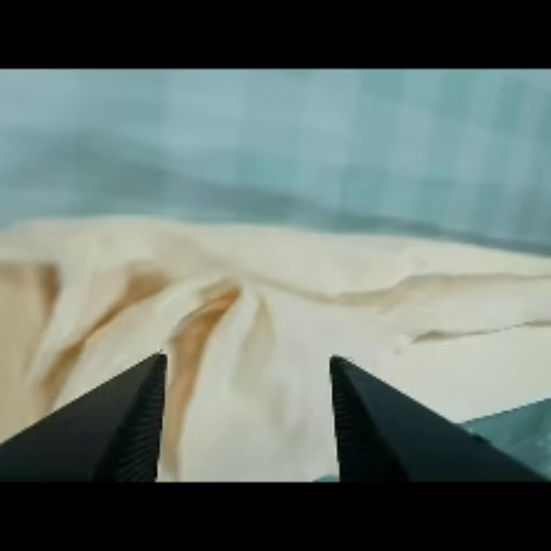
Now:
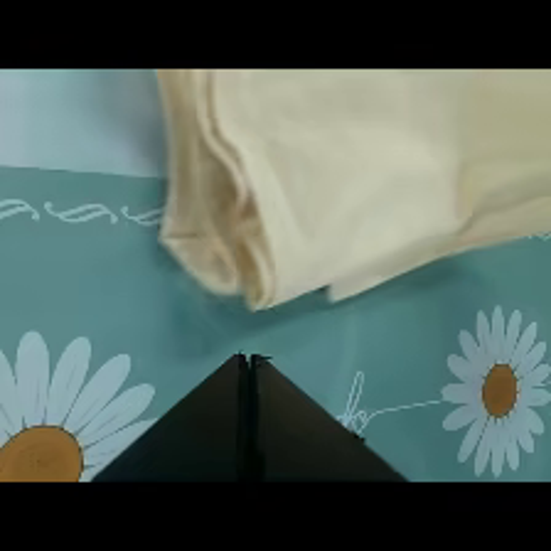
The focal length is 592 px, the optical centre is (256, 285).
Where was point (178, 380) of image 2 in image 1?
out of view
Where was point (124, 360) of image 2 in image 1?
out of view
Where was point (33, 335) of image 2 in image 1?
out of view
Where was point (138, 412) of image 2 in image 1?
out of view
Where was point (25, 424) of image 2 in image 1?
out of view
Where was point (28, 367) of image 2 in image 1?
out of view
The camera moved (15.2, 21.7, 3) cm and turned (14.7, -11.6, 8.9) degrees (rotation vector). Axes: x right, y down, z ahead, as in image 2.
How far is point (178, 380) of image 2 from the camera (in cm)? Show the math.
In image 1: out of view, so can't triangulate
Estimated depth ~ 29.5 cm
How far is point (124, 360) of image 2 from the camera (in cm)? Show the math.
In image 1: out of view, so can't triangulate
Estimated depth ~ 28.0 cm
